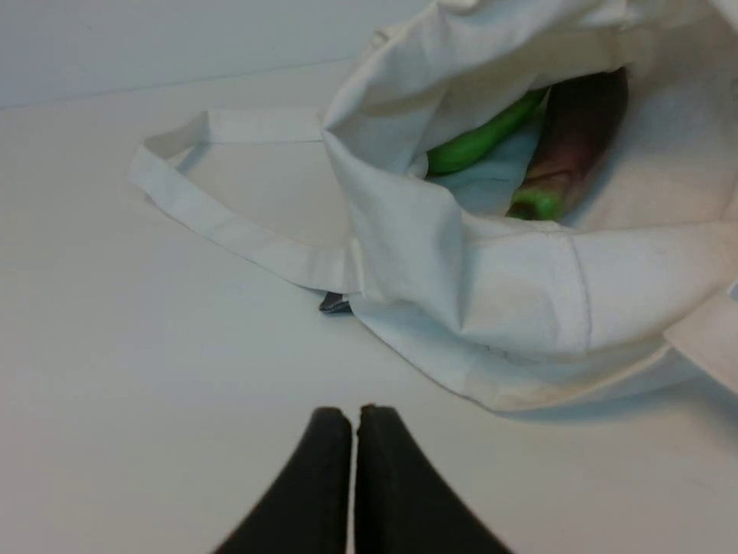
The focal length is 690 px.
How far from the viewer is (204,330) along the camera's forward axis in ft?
1.086

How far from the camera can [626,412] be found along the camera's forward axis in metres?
0.281

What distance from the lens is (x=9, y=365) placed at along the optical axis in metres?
0.322

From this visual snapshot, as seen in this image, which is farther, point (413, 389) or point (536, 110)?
point (536, 110)

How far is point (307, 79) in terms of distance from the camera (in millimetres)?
529

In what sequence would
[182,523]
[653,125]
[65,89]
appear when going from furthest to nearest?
[65,89]
[653,125]
[182,523]

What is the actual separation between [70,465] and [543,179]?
0.257 metres

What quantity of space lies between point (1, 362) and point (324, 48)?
13.39 inches

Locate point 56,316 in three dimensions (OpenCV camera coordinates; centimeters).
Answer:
(-15.8, 2.0, 34.5)

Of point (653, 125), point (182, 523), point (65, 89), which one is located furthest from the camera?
point (65, 89)

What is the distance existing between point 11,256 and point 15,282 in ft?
0.081

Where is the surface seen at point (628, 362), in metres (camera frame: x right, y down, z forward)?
(0.103, 0.034, 0.282)

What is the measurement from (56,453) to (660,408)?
0.245 m

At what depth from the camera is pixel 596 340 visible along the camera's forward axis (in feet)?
0.853

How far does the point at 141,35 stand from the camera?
20.05 inches

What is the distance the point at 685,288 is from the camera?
0.254 metres

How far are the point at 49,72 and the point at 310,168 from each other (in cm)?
23.5

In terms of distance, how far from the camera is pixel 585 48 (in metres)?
0.340

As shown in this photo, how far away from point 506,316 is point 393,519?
0.633ft

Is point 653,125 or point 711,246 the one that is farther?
point 653,125

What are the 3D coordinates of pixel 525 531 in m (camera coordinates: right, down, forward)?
(0.055, 0.089, 0.246)

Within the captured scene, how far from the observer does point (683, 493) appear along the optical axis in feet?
0.834

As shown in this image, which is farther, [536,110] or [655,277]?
[536,110]
